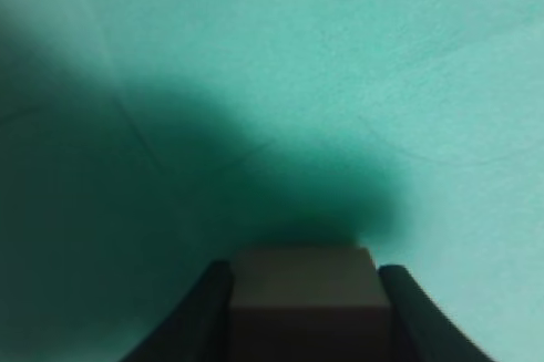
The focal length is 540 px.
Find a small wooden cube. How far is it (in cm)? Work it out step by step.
Location: (310, 308)
Edges: (231, 337), (389, 337)
Apparent size = 389 - 231 = 158 px
Actual size ≈ 3.0 cm
Distance from the camera = focal length × actual size / apparent size = 540 × 3.0 / 158 = 10.3 cm
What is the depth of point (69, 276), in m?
0.131
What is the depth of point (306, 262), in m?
0.125
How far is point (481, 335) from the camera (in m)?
0.142
